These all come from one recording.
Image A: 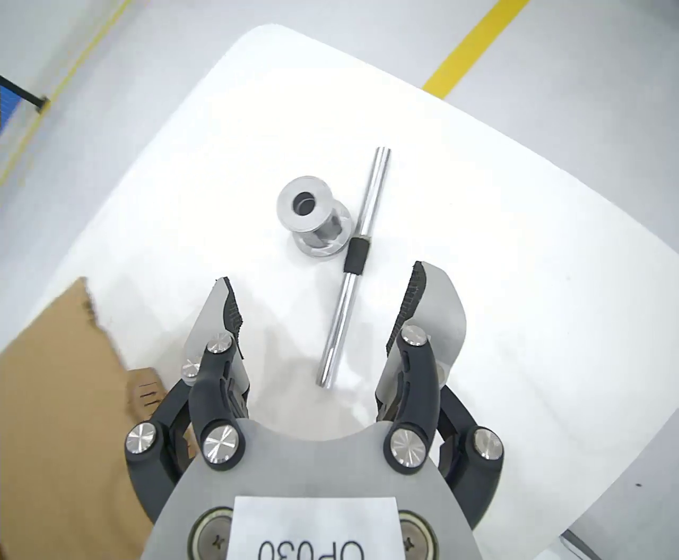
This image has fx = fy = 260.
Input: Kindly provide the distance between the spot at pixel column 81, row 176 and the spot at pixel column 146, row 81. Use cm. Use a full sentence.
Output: The direct distance between the spot at pixel column 81, row 176 and the spot at pixel column 146, row 81 works out to 68 cm.
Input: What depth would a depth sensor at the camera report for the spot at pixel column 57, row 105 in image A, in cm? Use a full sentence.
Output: From where the picture was taken, the spot at pixel column 57, row 105 in image A is about 166 cm away.
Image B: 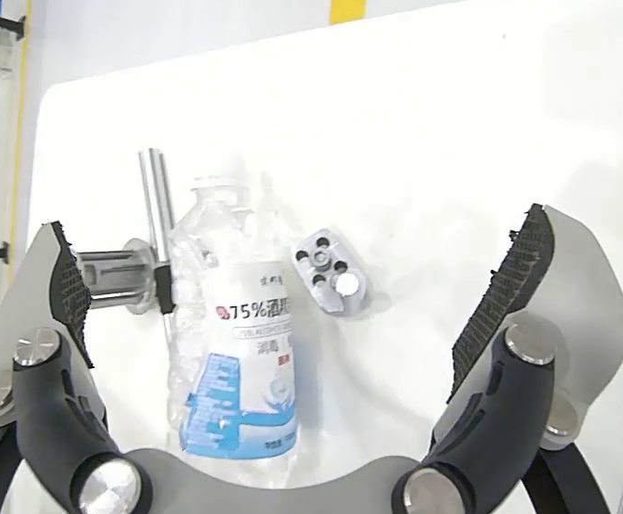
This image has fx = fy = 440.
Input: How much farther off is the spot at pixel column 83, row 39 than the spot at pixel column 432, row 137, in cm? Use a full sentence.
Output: From the viewpoint, the spot at pixel column 83, row 39 is farther than the spot at pixel column 432, row 137 by approximately 168 cm.
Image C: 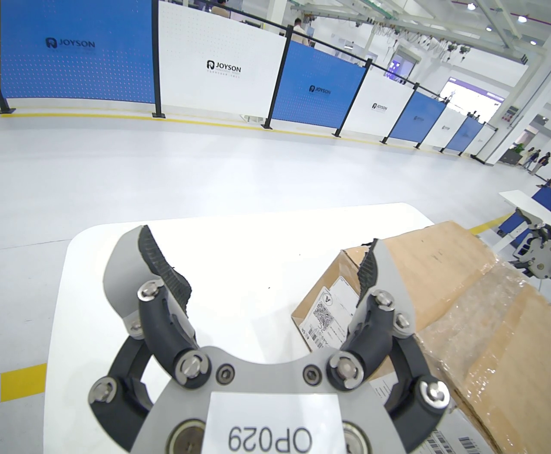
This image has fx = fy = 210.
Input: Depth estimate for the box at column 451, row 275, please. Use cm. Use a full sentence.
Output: From where the picture was taken, the box at column 451, row 275 is about 24 cm away.
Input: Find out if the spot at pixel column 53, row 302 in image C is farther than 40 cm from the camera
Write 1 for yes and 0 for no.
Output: 1
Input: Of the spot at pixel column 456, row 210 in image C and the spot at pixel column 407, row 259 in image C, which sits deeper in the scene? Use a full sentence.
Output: Comparing the spot at pixel column 456, row 210 in image C with the spot at pixel column 407, row 259 in image C, the object at greater depth is the spot at pixel column 456, row 210 in image C.
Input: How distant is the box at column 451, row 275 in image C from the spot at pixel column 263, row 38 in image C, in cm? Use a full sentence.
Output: The real-world distance between the spot at pixel column 263, row 38 in image C and the box at column 451, row 275 in image C is approximately 296 cm.
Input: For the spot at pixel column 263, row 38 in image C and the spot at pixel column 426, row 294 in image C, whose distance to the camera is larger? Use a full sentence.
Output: Of the spot at pixel column 263, row 38 in image C and the spot at pixel column 426, row 294 in image C, the one farther from the camera is the spot at pixel column 263, row 38 in image C.
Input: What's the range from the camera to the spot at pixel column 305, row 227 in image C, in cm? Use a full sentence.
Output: Relative to the camera, the spot at pixel column 305, row 227 in image C sits at a depth of 50 cm.
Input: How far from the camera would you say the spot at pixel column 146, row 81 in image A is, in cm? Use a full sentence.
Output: The z-distance from the camera to the spot at pixel column 146, row 81 in image A is 140 cm.
